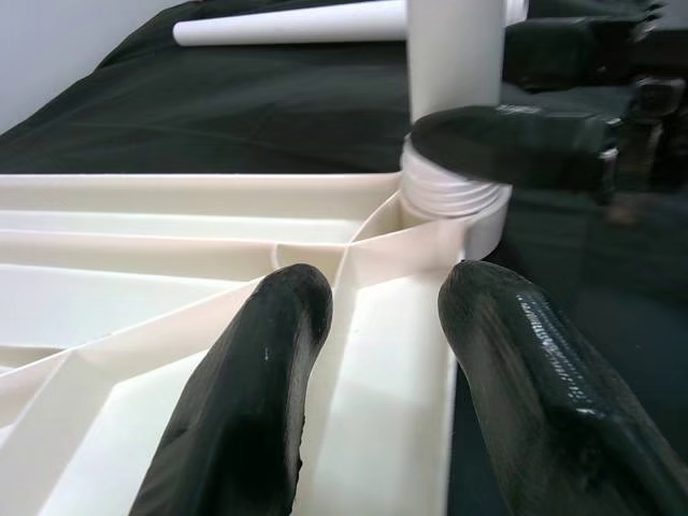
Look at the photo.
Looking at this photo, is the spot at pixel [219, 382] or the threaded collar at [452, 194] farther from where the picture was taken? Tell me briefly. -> It's the threaded collar at [452, 194].
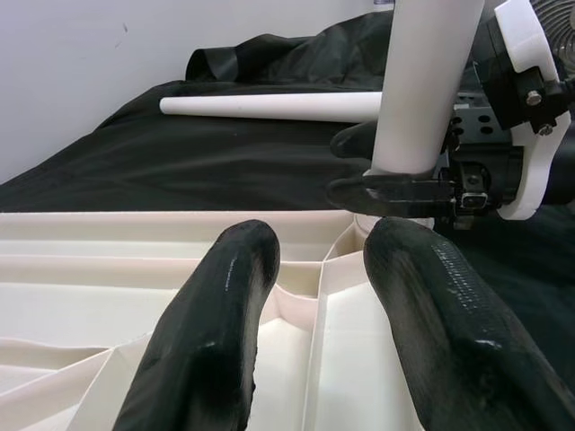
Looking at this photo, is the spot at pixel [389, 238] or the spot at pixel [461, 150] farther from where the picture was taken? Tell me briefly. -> It's the spot at pixel [461, 150].
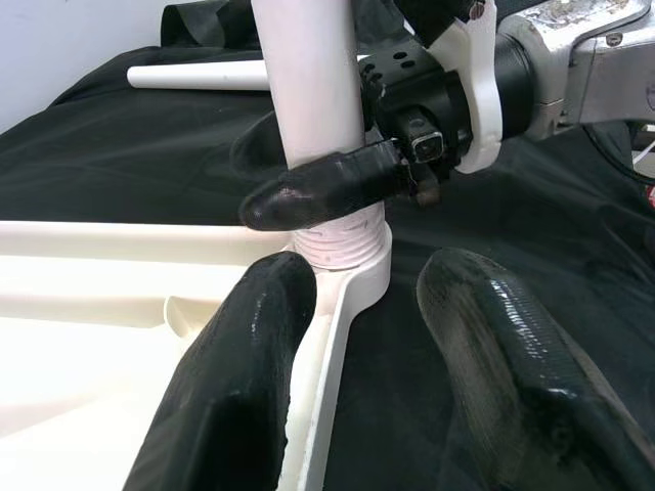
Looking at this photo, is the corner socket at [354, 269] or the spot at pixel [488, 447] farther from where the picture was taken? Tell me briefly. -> It's the corner socket at [354, 269].
